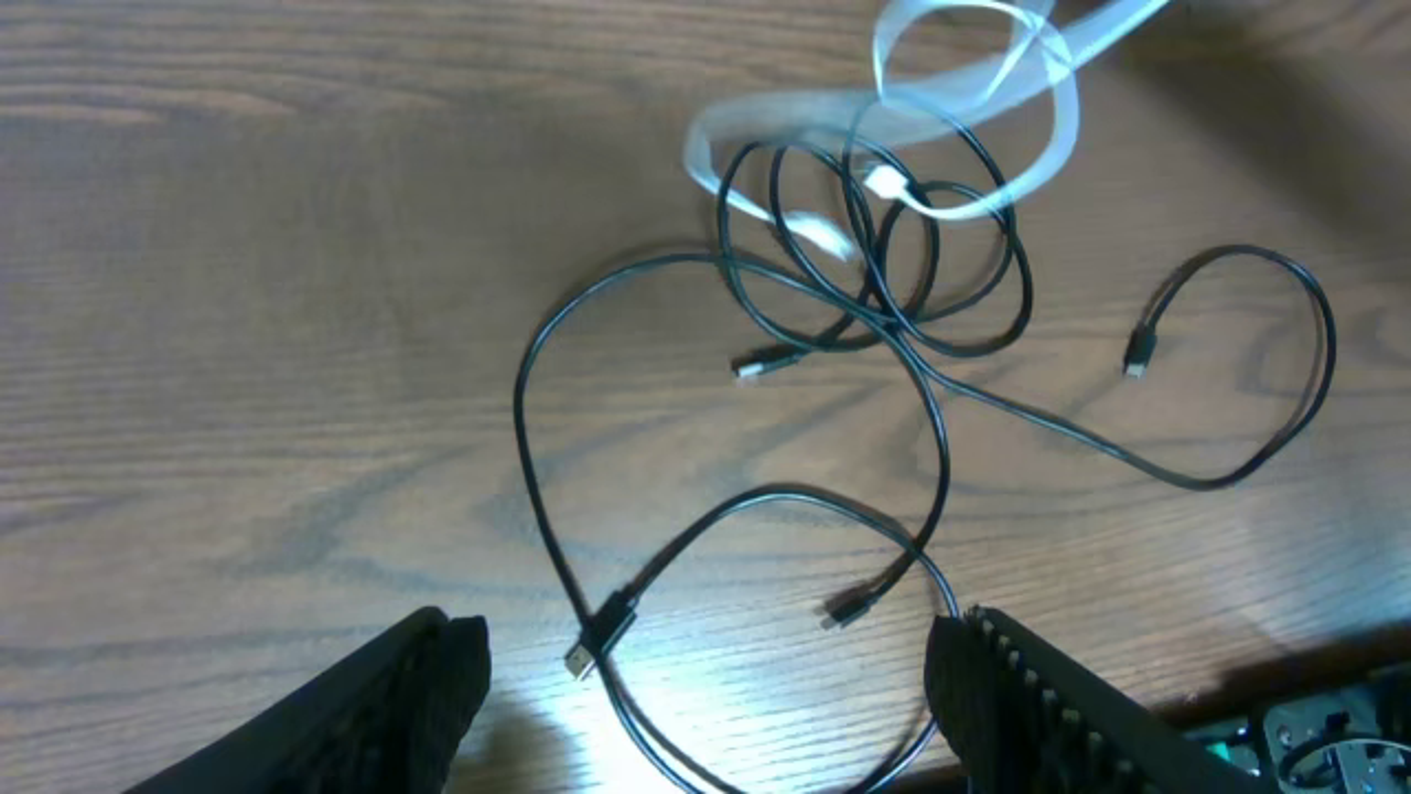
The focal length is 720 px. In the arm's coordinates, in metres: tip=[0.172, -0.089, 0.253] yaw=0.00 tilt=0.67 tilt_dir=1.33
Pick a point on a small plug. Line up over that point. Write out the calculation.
Small plug: at (609, 625)
Where the gripper would land: (605, 567)
Gap right in the picture ≈ 0.003 m
Gap up in the picture ≈ -0.028 m
Picture right, in the arm's axes = (cos(yaw), sin(yaw)) = (cos(0.00), sin(0.00)) = (1.000, 0.000)
Picture up, in the arm's axes = (-sin(yaw), cos(yaw)) = (0.000, 1.000)
Move = gap right · picture right + gap up · picture up = 0.003 · (1.000, 0.000) + (-0.028) · (0.000, 1.000) = (0.003, -0.028) m
Target = tip + move = (0.172, -0.089) + (0.003, -0.028) = (0.175, -0.117) m
Length of the move = √(0.003² + (-0.028)²) = 0.028 m
Lined up to begin with (within 0.02 m)? 0.028 ≥ 0.02, so no
